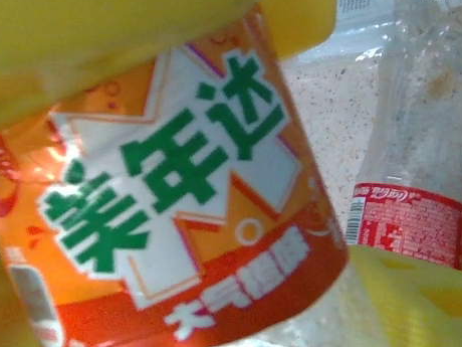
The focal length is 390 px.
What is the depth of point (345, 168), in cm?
30.3
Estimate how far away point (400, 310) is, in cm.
6.8
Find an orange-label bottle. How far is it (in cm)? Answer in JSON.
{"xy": [158, 209], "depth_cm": 5.9}
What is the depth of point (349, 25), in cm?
29.9
